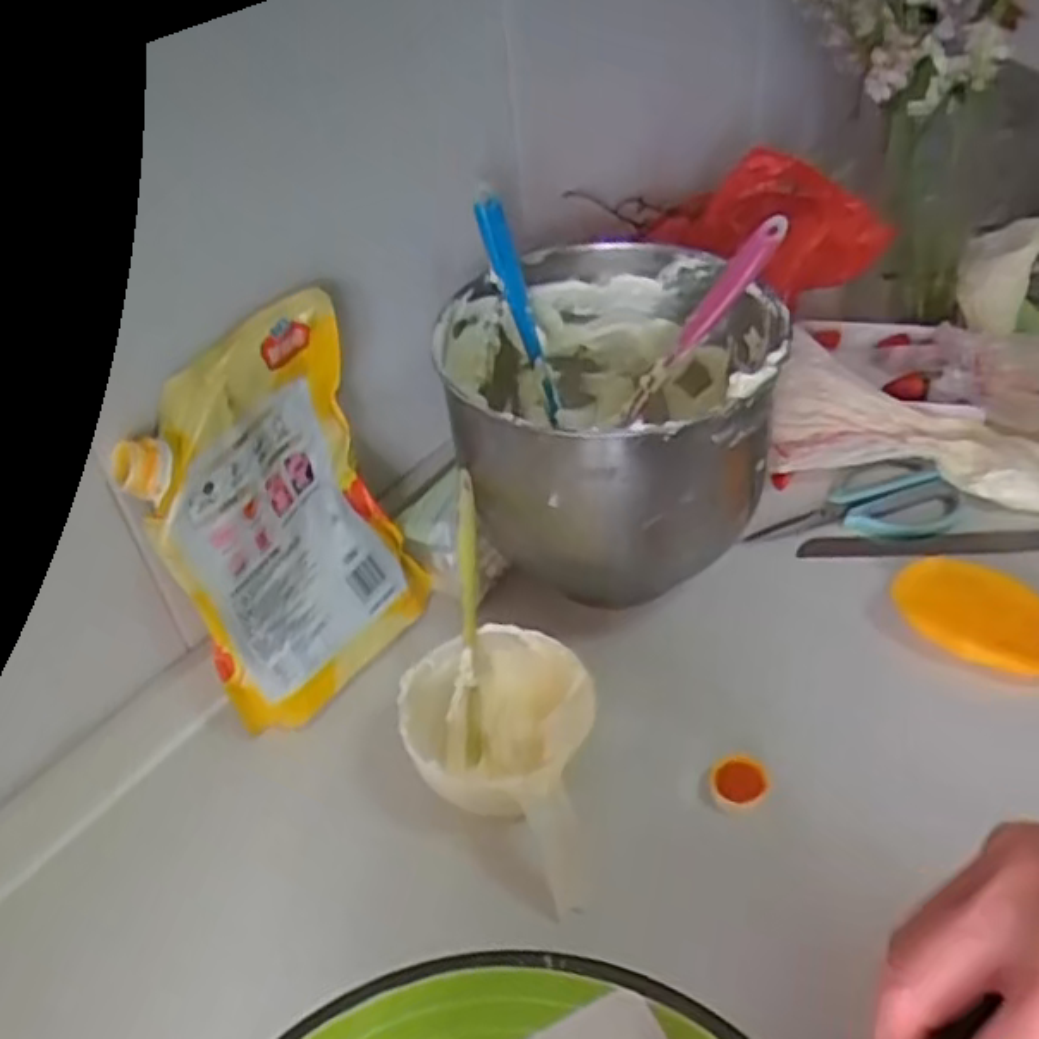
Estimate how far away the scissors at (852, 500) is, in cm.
80.7
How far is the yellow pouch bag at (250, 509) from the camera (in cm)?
66.1
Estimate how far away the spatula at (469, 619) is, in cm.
63.9
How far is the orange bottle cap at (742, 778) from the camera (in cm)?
62.0
